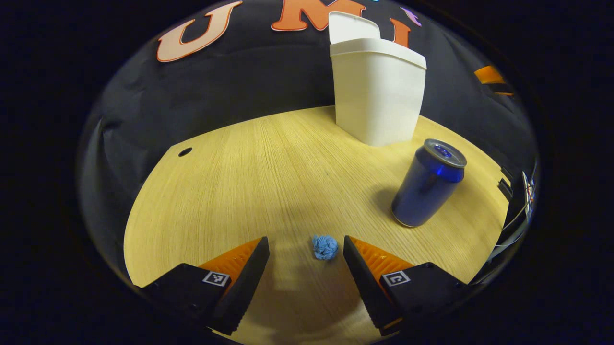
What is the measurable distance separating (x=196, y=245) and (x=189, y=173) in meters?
0.22

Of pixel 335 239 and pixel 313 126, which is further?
pixel 313 126

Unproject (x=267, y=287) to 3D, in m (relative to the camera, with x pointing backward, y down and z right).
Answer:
(-0.123, 0.138, -0.044)

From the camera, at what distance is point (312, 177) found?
253 mm

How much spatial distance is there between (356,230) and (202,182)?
300 millimetres

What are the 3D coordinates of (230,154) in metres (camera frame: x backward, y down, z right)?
(-0.337, -0.062, -0.189)

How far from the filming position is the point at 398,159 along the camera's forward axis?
27.5 centimetres

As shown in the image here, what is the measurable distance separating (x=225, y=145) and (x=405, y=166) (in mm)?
443

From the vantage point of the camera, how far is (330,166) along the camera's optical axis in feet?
0.89

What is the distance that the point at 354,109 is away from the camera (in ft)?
0.98

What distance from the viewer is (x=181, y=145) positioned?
42.9 cm

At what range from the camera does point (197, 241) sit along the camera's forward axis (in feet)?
0.54

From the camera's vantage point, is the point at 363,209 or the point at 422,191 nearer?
the point at 422,191

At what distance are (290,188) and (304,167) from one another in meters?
0.06

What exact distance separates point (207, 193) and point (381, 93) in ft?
1.27

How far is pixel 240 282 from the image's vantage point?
66 mm

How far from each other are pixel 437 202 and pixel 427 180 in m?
0.04

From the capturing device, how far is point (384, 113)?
0.854ft

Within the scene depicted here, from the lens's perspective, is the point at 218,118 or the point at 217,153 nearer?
the point at 217,153

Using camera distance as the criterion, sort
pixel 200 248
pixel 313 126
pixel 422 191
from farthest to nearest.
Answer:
pixel 313 126
pixel 200 248
pixel 422 191

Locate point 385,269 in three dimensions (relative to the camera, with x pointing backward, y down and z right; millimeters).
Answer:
(-78, 73, 54)

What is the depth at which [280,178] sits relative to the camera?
0.26m

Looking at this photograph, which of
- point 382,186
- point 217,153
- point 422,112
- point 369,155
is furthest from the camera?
point 422,112
